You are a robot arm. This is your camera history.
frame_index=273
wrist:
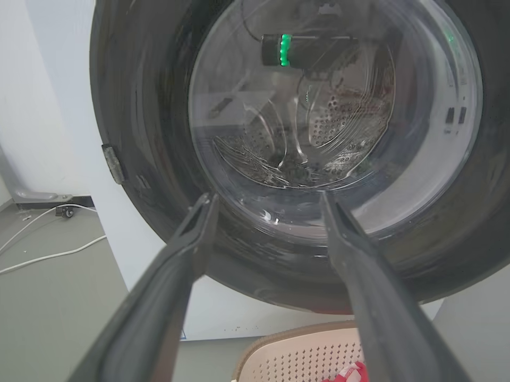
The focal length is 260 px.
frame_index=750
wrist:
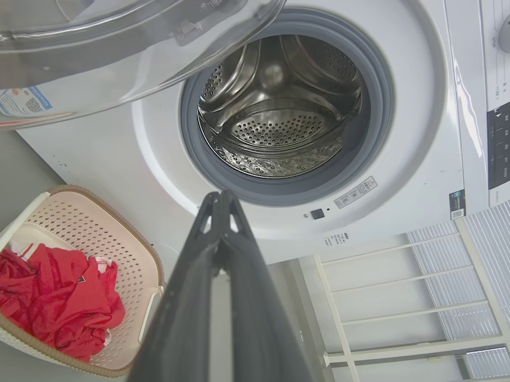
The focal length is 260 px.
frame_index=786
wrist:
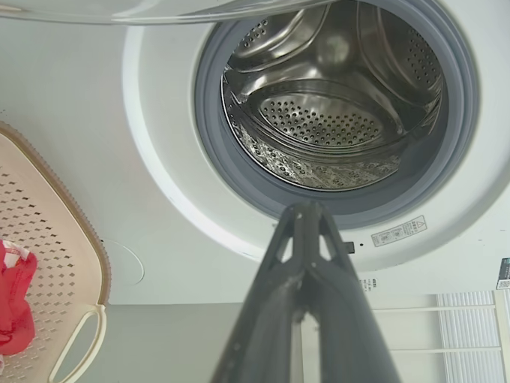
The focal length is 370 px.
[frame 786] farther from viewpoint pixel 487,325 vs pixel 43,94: pixel 487,325
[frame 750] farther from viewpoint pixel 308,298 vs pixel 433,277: pixel 308,298
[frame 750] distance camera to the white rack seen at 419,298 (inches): 59.6
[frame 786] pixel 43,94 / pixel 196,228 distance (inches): 10.3
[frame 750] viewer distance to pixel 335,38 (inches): 14.6
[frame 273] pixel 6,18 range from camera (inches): 29.7
